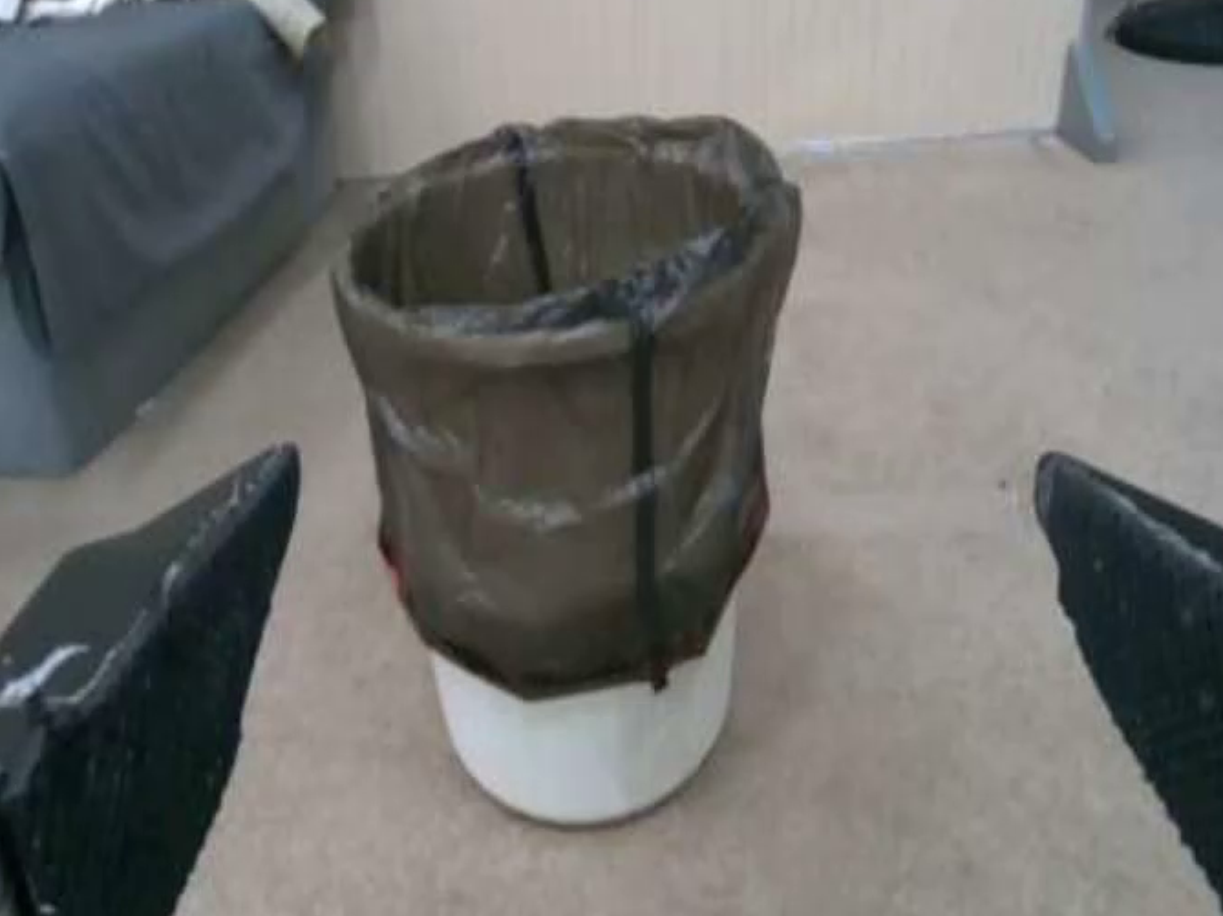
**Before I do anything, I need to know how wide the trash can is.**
0.208 m

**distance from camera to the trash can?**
0.433 m

